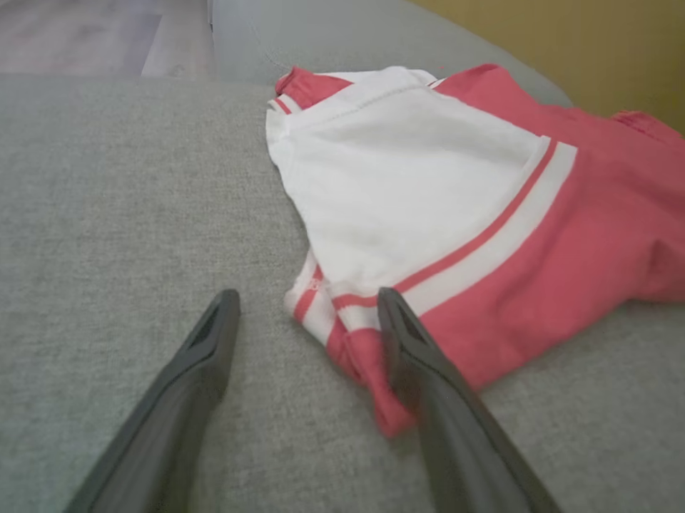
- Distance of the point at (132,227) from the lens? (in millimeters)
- ~111 millimeters
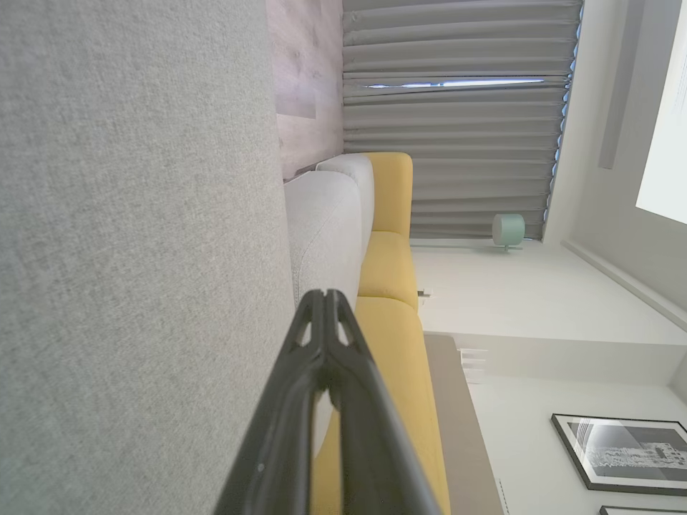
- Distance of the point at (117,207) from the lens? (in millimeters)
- ~145 millimeters
